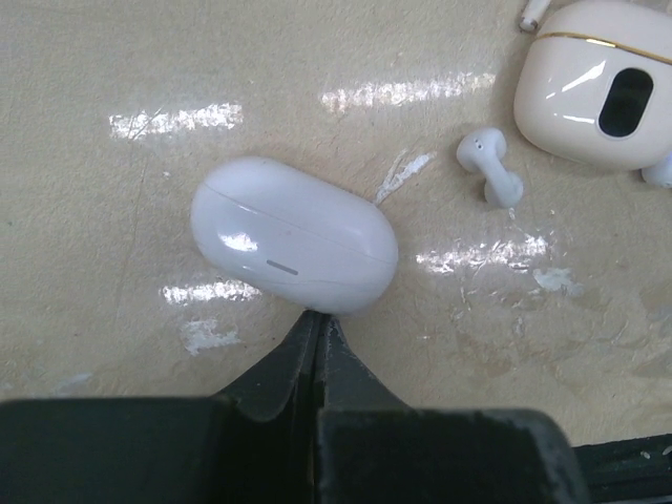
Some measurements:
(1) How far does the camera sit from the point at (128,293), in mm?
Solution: 148
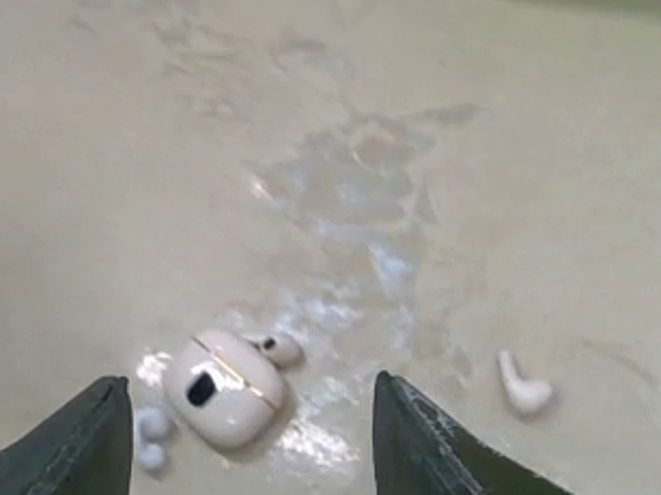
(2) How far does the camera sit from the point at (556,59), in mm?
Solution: 446
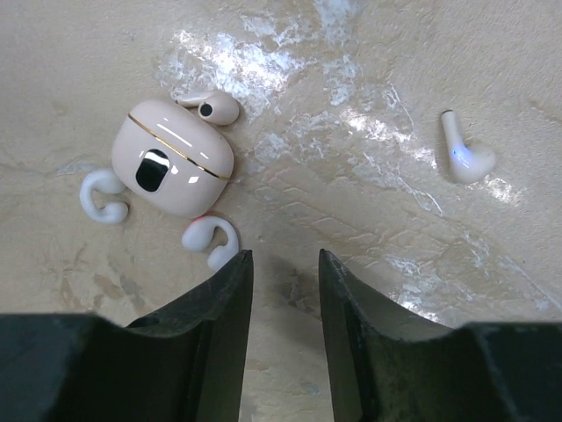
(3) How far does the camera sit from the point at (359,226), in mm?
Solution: 161
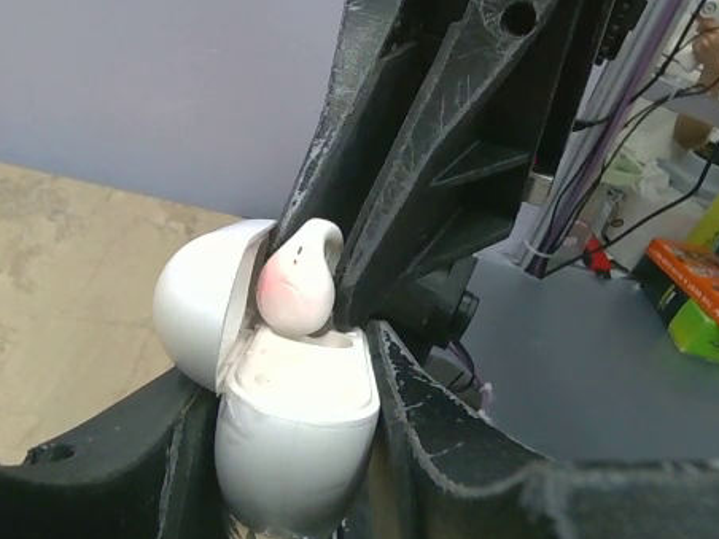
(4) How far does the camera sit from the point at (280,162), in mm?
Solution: 741
